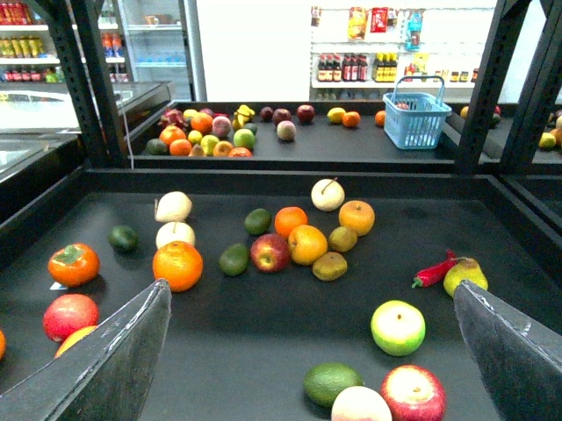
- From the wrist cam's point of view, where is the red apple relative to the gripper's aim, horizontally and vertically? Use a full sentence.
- Centering the claw on the red apple means moving it 0.158 m to the right and 0.348 m down.
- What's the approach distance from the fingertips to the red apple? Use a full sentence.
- Along the tool axis, the red apple sits beyond the tool tip by 0.189 m.
